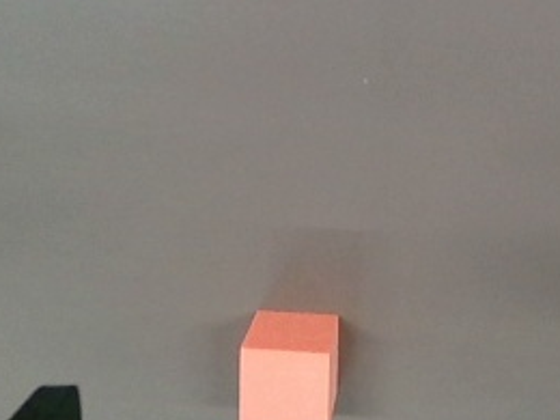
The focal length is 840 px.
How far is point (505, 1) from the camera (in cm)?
55.8
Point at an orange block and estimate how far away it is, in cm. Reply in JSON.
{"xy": [289, 350], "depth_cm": 56.1}
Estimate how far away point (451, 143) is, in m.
0.580
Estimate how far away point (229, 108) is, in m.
0.580
